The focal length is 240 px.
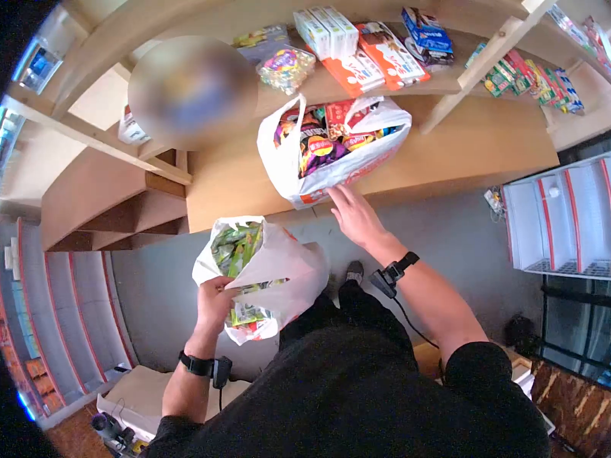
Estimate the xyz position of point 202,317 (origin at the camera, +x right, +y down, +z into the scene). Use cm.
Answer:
(-20.0, 16.5, 39.1)

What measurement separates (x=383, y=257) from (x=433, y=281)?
0.382 feet

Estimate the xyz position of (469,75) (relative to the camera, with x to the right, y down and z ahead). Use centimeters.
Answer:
(40.3, -40.3, 39.2)

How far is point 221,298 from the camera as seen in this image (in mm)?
427

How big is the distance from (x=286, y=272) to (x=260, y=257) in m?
0.073

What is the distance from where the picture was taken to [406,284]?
1.401ft

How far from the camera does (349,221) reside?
0.478 meters

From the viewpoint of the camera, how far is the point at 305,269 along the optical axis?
59.4cm

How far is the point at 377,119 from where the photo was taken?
0.463 metres

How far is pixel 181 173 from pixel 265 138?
459 mm

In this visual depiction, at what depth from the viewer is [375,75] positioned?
447 mm

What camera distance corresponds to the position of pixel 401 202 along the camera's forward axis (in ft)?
7.023

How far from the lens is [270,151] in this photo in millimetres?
527

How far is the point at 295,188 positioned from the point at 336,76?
292mm

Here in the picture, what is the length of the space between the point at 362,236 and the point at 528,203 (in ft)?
5.973

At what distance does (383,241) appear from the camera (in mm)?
458

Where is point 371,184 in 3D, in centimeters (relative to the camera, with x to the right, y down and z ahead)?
(26.4, -18.0, 91.5)
